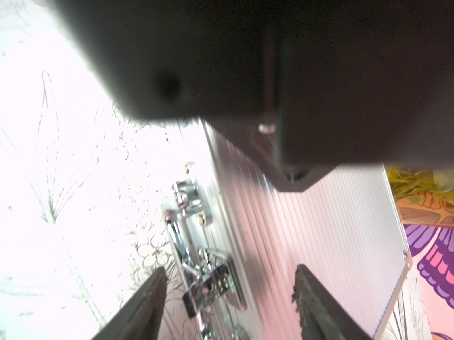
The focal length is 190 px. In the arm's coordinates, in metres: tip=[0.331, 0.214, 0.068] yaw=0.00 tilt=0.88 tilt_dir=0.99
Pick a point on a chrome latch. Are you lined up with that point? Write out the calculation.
Chrome latch: pixel (211, 282)
Where the gripper would land, going straight down: (224, 271)
Error right in the picture ≈ -0.003 m
Error up in the picture ≈ -0.007 m
Picture right, in the arm's axes = (cos(yaw), sin(yaw)) = (cos(0.00), sin(0.00)) = (1.000, 0.000)
Picture up, in the arm's axes = (-sin(yaw), cos(yaw)) = (0.000, 1.000)
Move = error right × picture right + error up × picture up = -0.003 × (1.000, 0.000) + (-0.007) × (0.000, 1.000) = (-0.003, -0.007) m
Goal = tip + move = (0.331, 0.214) + (-0.003, -0.007) = (0.328, 0.207) m
Distance to move = √((-0.003)² + (-0.007)²) = 0.008 m
Lined up (within 0.02 m)? 0.008 < 0.02, so yes
